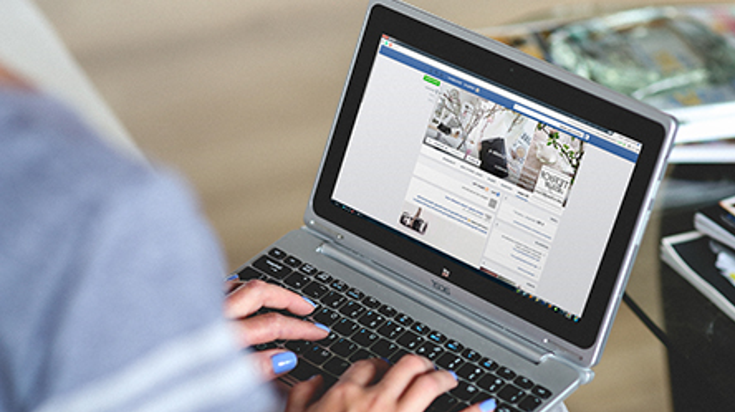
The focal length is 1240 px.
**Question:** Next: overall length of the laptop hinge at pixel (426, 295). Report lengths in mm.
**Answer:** 192

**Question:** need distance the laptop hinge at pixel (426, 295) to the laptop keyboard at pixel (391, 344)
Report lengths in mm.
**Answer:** 61

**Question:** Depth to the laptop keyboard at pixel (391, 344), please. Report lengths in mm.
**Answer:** 926

